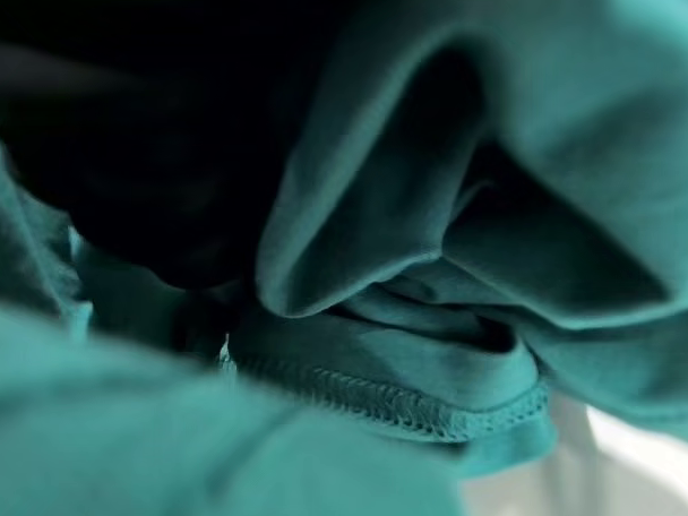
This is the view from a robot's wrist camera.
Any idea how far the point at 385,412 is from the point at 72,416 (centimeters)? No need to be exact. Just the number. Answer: 5
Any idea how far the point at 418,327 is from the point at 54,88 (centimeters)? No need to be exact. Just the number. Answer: 8
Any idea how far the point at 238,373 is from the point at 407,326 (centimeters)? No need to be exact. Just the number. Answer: 4
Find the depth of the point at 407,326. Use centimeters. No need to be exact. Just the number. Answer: 8
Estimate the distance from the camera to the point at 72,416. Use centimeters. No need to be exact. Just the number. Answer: 5
